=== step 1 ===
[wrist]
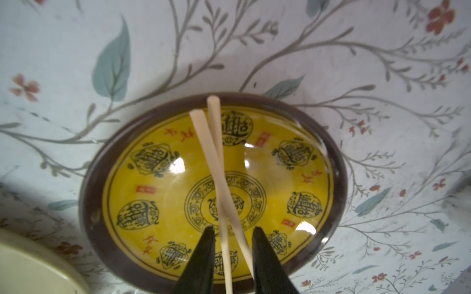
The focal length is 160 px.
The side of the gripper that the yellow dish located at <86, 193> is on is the left.
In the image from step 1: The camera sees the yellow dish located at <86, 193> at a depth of 77 mm.
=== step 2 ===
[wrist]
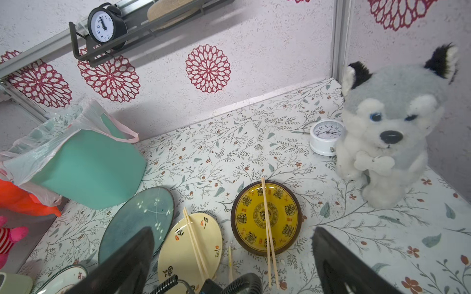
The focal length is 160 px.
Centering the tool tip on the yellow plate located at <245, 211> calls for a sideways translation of 25 mm to the right.
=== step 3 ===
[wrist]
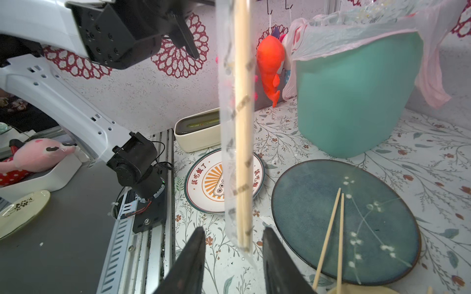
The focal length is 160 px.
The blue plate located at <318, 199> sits 287 mm from the gripper's fingertips.
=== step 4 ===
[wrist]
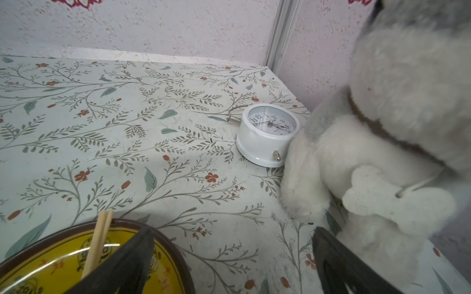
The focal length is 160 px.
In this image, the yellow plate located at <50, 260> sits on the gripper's left.
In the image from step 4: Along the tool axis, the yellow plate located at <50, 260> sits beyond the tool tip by 9 mm.
